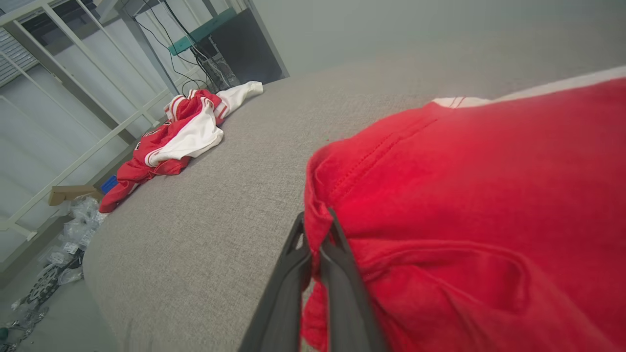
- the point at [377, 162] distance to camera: 0.111 metres
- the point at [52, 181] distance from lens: 1.671 metres
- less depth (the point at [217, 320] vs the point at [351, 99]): The point at [217, 320]
